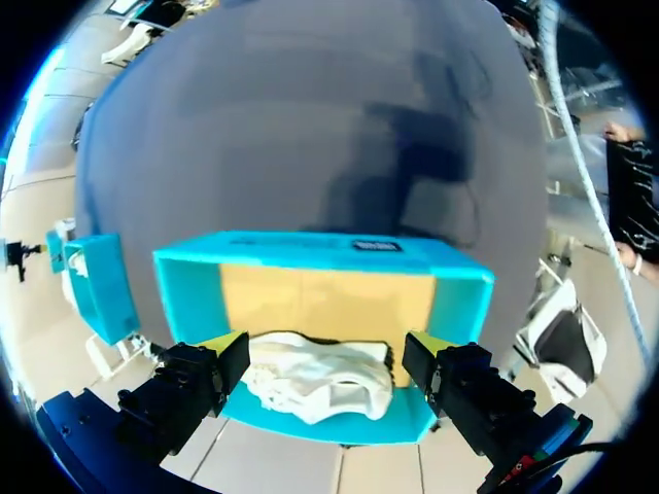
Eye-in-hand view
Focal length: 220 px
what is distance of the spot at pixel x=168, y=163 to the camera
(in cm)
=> I'd say 32.9 cm.
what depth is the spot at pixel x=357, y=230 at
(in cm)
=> 30.6 cm or so.
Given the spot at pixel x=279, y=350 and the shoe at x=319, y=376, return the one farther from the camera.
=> The spot at pixel x=279, y=350, it's more distant.
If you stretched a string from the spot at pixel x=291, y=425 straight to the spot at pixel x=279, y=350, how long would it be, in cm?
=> Somewhere around 13.5 cm.
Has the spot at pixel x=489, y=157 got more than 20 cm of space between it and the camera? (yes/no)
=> yes
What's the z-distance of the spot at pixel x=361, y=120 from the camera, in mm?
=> The depth is 269 mm.
